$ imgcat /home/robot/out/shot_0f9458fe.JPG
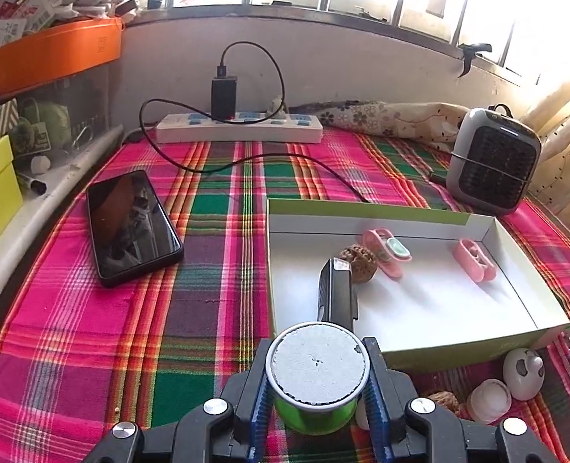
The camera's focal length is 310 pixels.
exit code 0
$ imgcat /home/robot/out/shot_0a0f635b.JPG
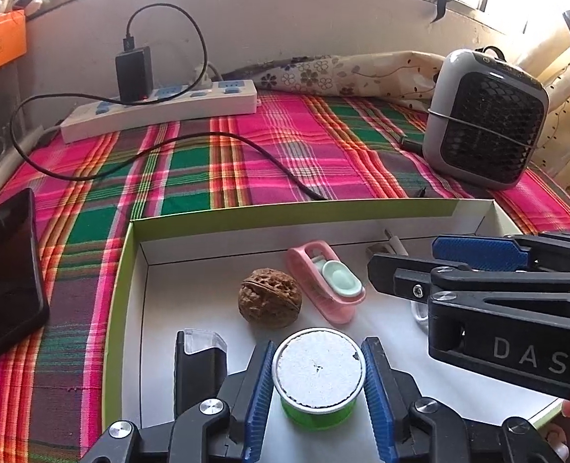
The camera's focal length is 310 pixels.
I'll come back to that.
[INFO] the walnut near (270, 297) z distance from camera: 13.5 cm.
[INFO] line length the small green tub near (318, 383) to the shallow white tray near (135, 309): 9.8 cm.
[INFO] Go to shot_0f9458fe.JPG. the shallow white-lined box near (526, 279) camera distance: 22.4 cm.
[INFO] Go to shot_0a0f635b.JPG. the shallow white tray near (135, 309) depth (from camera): 13.9 cm.
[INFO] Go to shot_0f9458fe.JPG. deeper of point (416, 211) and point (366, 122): Point (366, 122).
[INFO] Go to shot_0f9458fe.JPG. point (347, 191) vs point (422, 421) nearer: Point (422, 421).
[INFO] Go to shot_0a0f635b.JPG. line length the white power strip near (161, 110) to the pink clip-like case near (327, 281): 29.8 cm.
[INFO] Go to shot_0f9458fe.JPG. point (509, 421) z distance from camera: 5.4 cm.
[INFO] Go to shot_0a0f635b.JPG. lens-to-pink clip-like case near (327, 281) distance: 14.5 cm.
